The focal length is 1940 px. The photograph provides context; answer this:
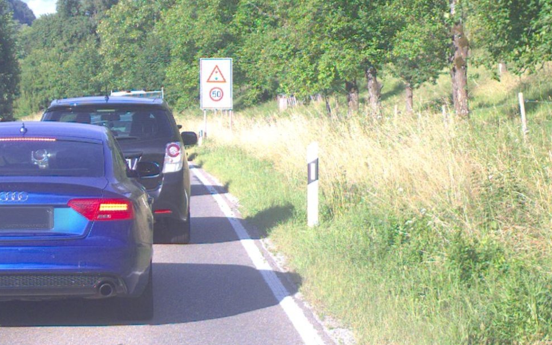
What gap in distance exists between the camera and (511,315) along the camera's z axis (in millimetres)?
11816

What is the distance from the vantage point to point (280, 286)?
53.6ft

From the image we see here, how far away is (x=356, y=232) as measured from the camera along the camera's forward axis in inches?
820

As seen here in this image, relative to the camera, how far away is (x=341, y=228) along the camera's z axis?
2151 centimetres

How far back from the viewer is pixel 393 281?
15.0 meters

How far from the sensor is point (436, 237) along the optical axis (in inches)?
655

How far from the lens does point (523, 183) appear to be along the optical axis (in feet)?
63.2

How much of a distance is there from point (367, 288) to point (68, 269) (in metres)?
3.05

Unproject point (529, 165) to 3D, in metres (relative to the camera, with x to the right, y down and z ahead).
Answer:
(3.01, -0.08, 23.12)

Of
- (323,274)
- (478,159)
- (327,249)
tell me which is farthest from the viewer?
(478,159)

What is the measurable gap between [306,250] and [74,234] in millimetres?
7082

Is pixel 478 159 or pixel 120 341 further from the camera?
pixel 478 159

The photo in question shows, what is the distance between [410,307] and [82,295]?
2377mm

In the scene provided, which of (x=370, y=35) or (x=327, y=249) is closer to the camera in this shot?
(x=327, y=249)

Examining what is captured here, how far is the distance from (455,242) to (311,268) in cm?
249

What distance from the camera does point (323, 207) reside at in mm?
23809

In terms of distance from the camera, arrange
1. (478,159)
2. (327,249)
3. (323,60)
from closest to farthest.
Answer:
(327,249) < (478,159) < (323,60)

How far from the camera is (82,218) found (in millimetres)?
12528

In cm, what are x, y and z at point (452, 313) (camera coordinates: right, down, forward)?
(116, 92, 1283)

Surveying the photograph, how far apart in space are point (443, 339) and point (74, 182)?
2.64 metres

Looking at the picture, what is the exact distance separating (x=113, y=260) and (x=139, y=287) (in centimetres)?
27

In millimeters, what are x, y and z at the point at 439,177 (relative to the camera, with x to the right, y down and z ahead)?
(1961, 66, 23414)

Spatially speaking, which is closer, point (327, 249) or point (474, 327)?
point (474, 327)
